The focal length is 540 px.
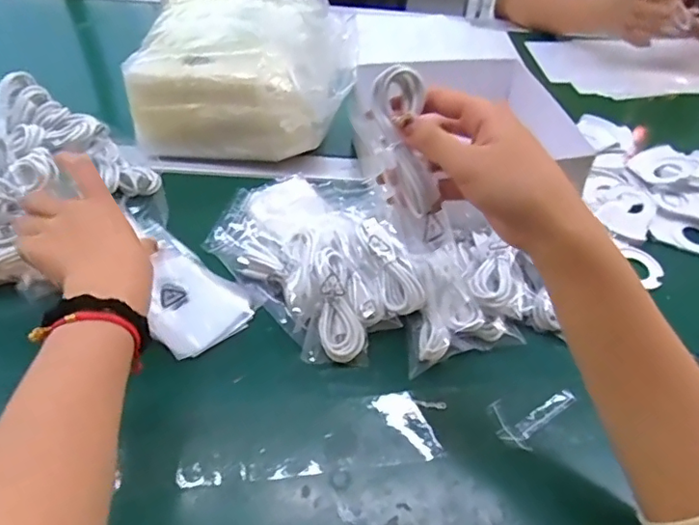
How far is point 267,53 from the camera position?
1.811 feet

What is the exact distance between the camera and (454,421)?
0.41 m

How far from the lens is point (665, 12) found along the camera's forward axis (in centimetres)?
66.2

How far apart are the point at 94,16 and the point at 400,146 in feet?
6.85

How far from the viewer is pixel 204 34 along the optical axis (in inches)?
21.96

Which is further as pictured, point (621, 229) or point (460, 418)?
point (621, 229)

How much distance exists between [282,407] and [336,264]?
0.13 metres

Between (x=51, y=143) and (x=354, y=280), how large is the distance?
0.32 metres

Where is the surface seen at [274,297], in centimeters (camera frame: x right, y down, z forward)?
(-6.6, 3.1, 48.2)

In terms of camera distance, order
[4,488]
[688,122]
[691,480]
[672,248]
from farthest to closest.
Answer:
[688,122], [672,248], [691,480], [4,488]

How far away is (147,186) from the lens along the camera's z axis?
22.62 inches

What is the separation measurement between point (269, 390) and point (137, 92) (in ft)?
1.11

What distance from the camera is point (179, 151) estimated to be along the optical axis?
0.61m

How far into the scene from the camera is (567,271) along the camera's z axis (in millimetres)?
303

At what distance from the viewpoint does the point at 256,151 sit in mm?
599

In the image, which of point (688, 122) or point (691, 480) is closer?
point (691, 480)

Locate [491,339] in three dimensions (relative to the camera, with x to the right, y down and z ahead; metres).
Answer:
(0.121, 0.066, 0.455)

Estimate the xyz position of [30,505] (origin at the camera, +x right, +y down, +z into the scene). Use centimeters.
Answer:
(-15.0, 11.5, 26.6)

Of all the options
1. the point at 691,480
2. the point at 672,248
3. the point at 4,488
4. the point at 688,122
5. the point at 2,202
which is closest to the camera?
the point at 4,488

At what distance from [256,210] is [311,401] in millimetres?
211

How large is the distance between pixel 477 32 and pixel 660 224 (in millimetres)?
493

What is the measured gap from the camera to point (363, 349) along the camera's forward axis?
0.44 metres

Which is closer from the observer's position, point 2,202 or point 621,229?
point 2,202
